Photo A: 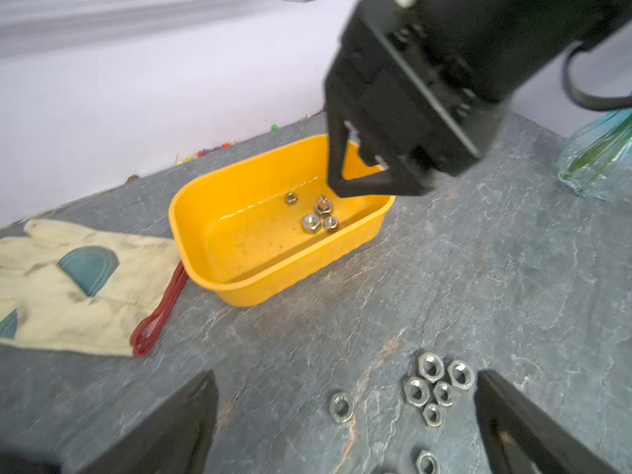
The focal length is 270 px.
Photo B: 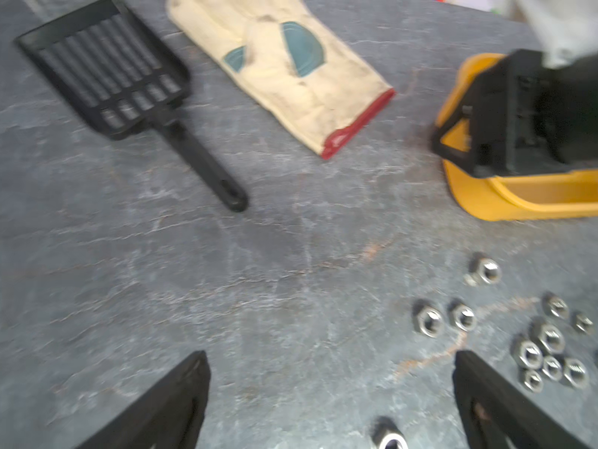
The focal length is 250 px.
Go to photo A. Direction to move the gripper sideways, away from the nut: left.
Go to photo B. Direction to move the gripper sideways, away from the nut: left.
